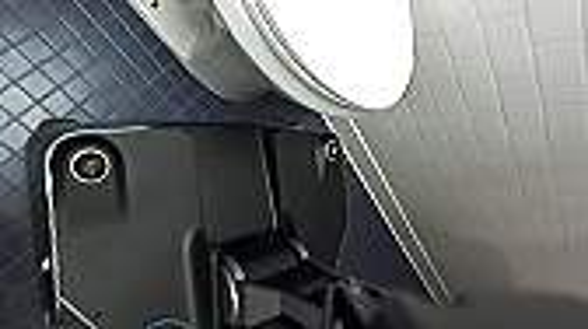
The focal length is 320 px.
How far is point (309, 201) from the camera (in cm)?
76.6
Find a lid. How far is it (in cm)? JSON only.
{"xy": [344, 36], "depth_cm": 57.0}
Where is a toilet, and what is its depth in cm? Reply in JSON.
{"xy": [320, 50], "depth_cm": 53.3}
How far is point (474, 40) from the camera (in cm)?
68.2
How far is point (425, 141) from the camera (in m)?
1.014
